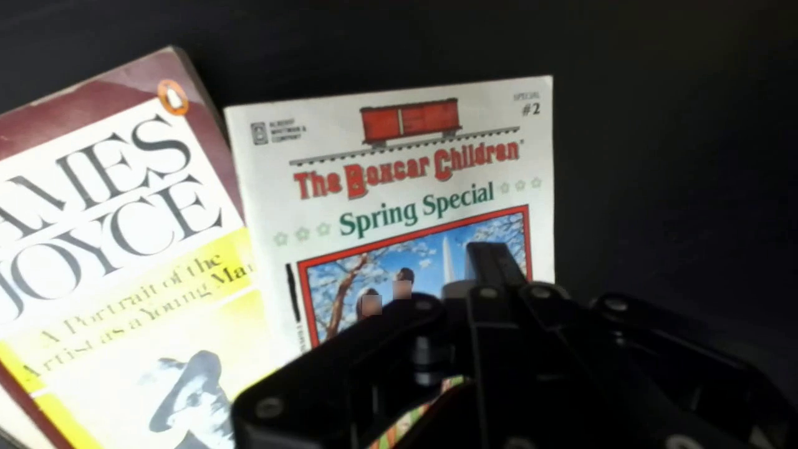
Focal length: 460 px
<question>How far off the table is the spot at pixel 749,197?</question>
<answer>0.000 m</answer>
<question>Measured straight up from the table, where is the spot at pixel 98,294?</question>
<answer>0.028 m</answer>
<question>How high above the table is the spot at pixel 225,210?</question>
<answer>0.031 m</answer>
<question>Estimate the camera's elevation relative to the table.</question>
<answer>0.201 m</answer>
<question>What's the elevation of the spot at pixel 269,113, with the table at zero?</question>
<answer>0.035 m</answer>
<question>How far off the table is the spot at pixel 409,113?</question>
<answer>0.021 m</answer>
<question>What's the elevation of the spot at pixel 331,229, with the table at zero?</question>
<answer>0.031 m</answer>
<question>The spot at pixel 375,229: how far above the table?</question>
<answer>0.028 m</answer>
